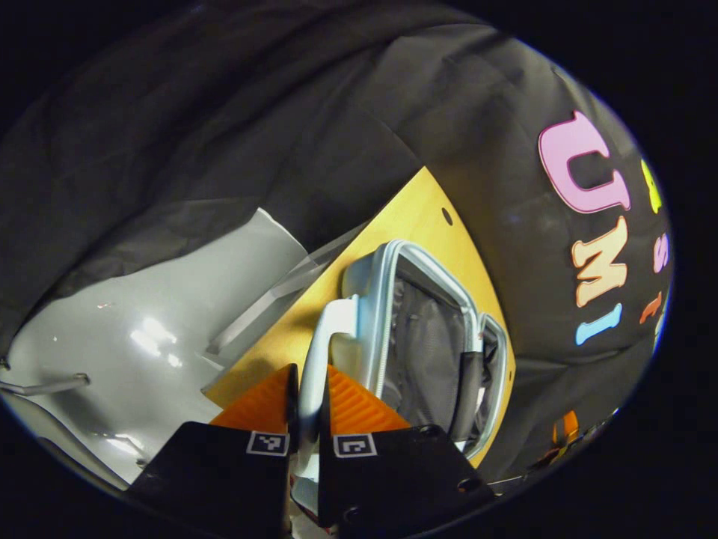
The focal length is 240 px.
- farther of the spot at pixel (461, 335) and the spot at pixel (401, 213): spot at pixel (401, 213)
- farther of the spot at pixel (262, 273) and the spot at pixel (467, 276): spot at pixel (262, 273)
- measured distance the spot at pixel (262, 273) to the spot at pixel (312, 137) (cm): 63.0
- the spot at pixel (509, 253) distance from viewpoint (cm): 67.5
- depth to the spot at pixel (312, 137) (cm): 60.7
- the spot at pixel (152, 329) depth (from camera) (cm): 56.7
